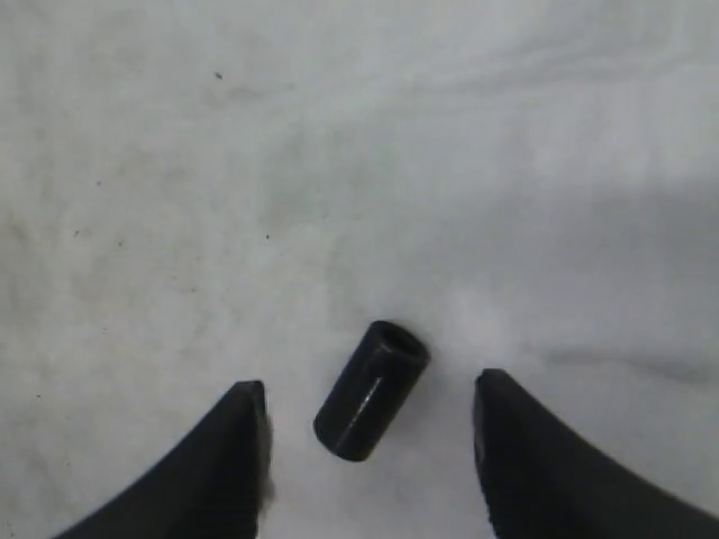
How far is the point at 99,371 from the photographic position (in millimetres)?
180

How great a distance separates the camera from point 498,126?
142 mm

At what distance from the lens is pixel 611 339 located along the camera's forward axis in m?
0.148

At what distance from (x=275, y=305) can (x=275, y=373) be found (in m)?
0.022

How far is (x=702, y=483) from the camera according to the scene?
15.2 centimetres

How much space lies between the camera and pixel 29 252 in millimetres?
175

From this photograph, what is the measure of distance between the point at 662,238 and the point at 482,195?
4.6 centimetres

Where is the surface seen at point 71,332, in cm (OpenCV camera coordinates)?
(-9.4, 2.8, 17.9)

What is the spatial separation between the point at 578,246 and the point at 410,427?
2.81 inches

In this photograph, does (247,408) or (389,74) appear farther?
(389,74)

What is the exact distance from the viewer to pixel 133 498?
77 mm

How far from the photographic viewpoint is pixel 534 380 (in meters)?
0.155

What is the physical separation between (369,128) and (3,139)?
0.371 ft

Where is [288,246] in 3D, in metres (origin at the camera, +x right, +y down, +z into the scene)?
(-0.022, 0.000, 0.159)

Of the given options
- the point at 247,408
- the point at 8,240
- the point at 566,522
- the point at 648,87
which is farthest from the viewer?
the point at 8,240

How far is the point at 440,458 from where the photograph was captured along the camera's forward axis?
16.5 cm

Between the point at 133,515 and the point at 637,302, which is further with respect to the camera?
the point at 637,302

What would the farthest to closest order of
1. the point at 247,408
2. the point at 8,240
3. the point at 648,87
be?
the point at 8,240, the point at 648,87, the point at 247,408

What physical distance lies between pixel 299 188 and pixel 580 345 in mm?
88

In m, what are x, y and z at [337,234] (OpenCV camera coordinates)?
(-0.007, -0.003, 0.156)

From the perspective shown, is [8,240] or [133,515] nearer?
[133,515]

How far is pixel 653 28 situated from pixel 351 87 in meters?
0.074

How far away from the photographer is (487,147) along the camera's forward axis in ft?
0.471
